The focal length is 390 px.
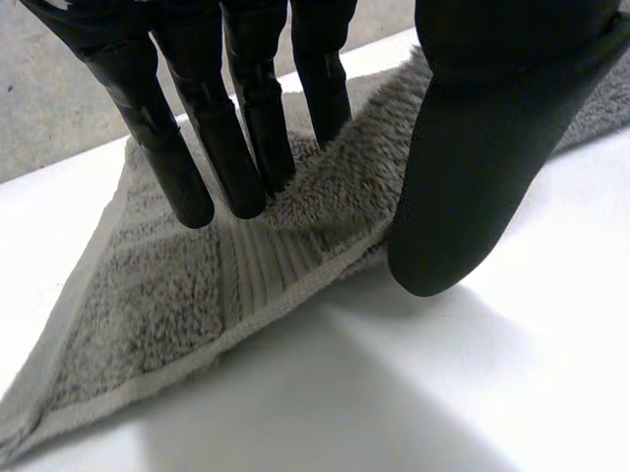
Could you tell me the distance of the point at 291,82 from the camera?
0.598 m

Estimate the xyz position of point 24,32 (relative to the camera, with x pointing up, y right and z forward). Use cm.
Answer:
(25.2, -35.6, 46.8)

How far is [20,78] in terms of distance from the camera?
0.478m

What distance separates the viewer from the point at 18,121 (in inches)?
19.28

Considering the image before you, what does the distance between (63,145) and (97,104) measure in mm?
72

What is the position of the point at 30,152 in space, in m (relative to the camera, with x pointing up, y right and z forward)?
(0.114, -0.378, 0.506)

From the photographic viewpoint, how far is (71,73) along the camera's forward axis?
19.85 inches

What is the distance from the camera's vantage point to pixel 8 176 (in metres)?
0.501

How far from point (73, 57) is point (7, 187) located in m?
0.187

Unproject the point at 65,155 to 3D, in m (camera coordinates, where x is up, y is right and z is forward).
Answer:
(0.115, -0.344, 0.527)

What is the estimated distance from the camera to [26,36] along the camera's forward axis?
1.543 ft

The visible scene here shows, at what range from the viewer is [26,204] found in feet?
1.277

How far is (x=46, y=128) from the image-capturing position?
508 millimetres

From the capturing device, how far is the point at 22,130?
49.5cm
